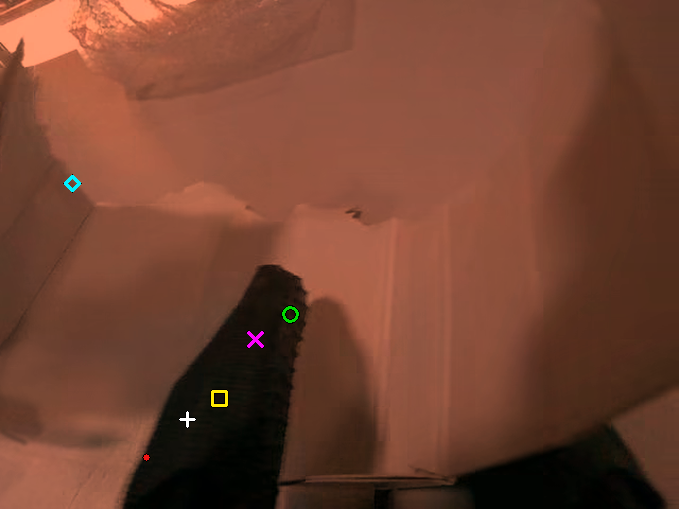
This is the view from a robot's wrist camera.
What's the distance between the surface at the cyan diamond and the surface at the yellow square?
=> 0.269 meters
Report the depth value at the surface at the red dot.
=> 0.063 meters
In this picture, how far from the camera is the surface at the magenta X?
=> 0.071 meters
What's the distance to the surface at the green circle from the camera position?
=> 0.080 meters
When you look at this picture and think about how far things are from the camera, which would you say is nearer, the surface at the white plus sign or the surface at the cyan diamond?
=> The surface at the white plus sign
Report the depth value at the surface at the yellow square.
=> 0.064 meters
